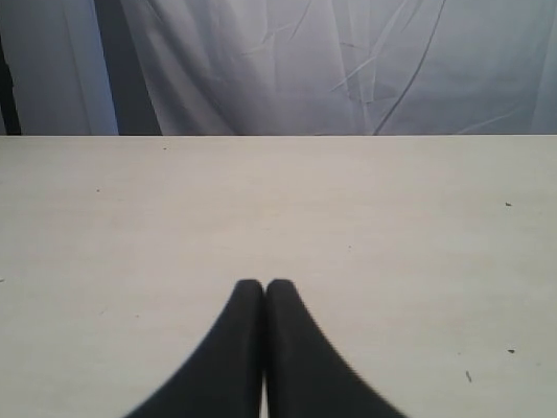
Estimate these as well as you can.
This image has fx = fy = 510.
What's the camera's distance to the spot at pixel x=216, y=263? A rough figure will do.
The spot at pixel x=216, y=263 sits about 45 cm away.

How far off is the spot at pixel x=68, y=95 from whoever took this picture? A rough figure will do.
About 104 cm.

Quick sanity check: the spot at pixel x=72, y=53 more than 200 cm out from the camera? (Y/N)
N

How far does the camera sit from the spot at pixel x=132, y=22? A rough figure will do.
It's roughly 87 cm from the lens.

